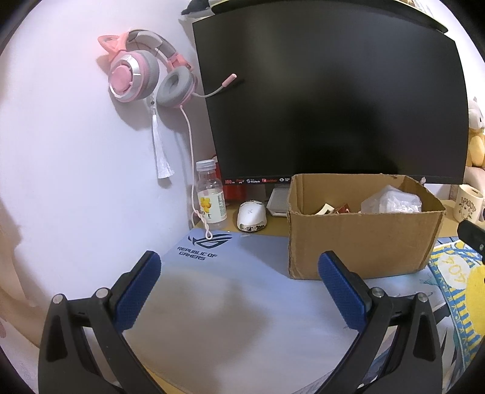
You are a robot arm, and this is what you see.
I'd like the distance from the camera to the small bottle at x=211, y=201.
37.7 centimeters

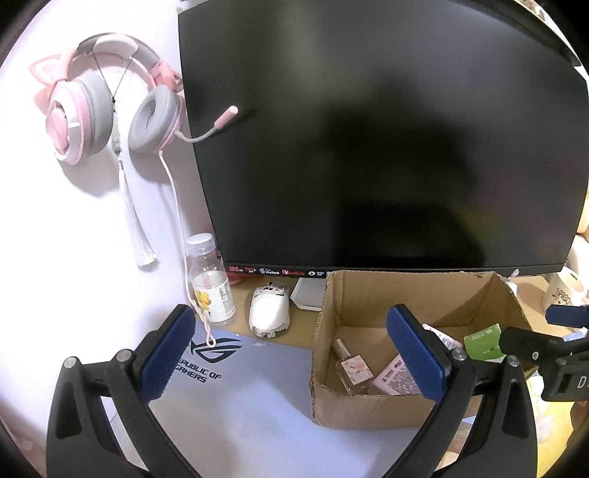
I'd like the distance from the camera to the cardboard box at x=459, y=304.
23.9 centimeters

